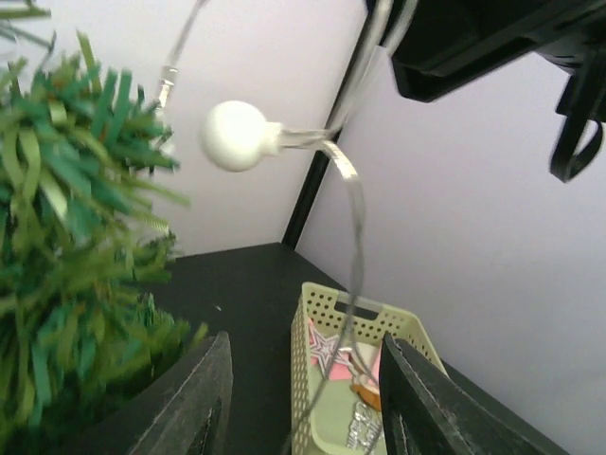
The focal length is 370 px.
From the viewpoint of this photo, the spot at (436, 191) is 73.6 cm away.
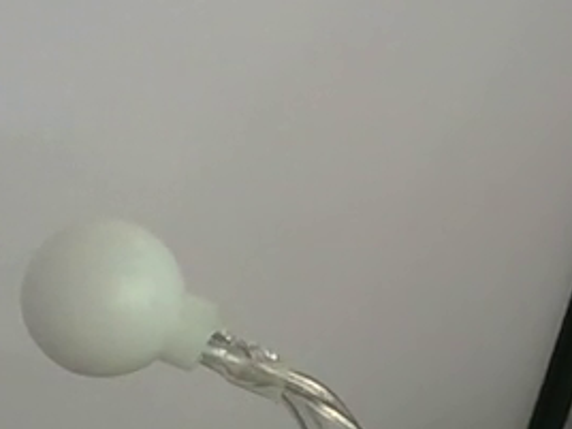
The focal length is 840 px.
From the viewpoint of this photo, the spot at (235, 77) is 40.9 cm away.
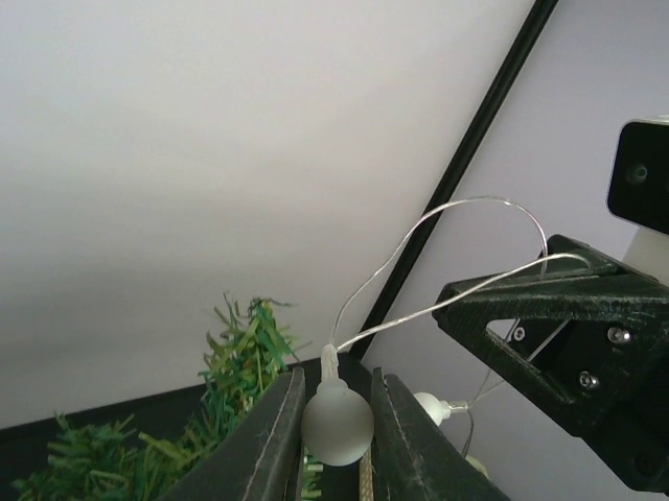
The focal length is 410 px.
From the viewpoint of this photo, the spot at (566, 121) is 76.9 cm away.
